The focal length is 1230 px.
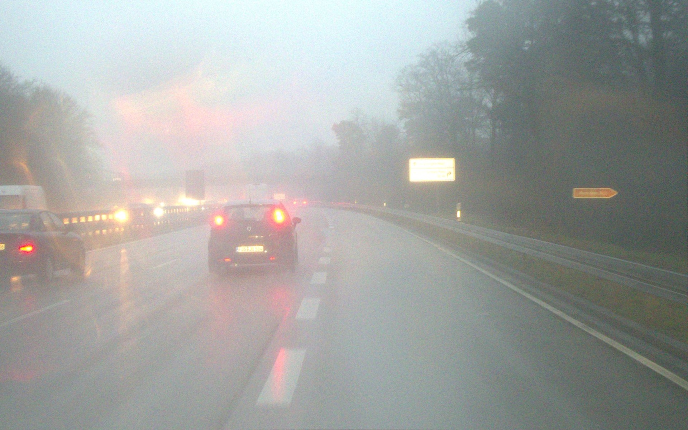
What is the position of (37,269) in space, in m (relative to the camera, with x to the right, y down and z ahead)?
(-5.02, 0.96, 20.30)

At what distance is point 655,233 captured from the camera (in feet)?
140

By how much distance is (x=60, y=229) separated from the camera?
66.5 feet

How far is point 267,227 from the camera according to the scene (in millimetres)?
22415

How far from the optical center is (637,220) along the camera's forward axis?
42.6 m

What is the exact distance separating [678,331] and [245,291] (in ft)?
33.2

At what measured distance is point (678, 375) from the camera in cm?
1074

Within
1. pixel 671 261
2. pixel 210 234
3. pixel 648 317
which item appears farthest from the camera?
pixel 671 261

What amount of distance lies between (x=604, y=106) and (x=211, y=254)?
23.7 metres

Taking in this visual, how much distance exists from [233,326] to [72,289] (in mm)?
3297

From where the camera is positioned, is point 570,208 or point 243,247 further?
point 570,208

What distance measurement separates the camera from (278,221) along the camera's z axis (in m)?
22.5

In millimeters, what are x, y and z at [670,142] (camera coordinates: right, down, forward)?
(11304, -2315, 42243)

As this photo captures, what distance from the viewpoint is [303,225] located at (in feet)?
73.9

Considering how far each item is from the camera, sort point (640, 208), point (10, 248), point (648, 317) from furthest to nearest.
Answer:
point (640, 208), point (10, 248), point (648, 317)

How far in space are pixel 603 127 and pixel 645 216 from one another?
3.41 meters

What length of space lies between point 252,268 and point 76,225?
353cm

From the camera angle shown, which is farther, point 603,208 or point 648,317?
point 603,208

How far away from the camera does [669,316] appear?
15.0 metres

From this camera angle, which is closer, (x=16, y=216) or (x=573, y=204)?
(x=16, y=216)

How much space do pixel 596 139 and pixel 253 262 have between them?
23.3m

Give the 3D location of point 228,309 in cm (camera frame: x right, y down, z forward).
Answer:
(-205, 178, 2225)

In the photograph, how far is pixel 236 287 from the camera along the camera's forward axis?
22273 mm
